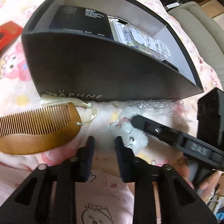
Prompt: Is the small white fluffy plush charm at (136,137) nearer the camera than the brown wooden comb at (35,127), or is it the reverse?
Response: The brown wooden comb.

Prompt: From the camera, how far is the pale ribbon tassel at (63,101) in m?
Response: About 0.133m.

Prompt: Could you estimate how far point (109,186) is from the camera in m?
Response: About 0.125m.

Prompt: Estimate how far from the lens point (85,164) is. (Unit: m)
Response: About 0.076m.

